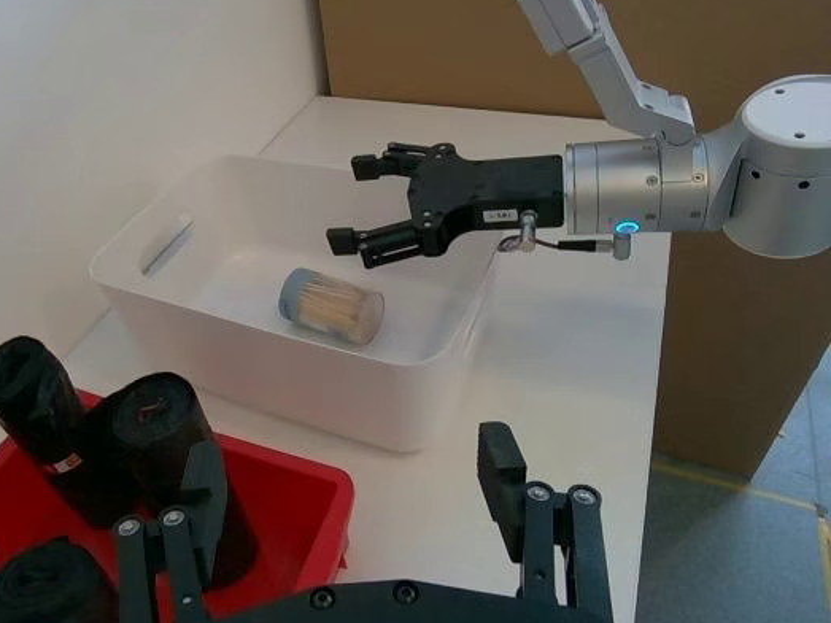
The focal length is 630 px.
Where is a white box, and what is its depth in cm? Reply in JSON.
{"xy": [193, 272], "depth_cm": 61.4}
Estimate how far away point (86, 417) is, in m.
0.319
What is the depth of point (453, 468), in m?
0.444
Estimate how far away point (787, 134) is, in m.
0.313
